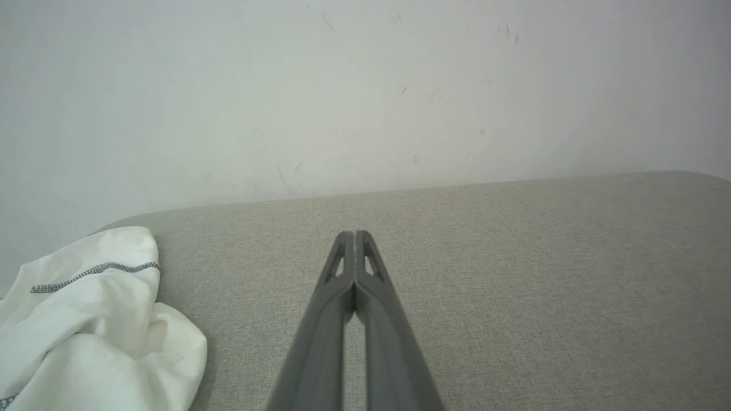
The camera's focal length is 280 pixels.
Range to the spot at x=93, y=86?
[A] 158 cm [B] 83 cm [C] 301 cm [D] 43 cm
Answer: [D]
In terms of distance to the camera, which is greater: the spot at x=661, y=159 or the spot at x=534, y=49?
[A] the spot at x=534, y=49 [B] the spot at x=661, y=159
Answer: [B]
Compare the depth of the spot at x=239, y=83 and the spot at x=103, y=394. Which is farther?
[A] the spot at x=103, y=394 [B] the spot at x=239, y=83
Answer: [B]
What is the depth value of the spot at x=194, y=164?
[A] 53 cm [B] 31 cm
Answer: [A]
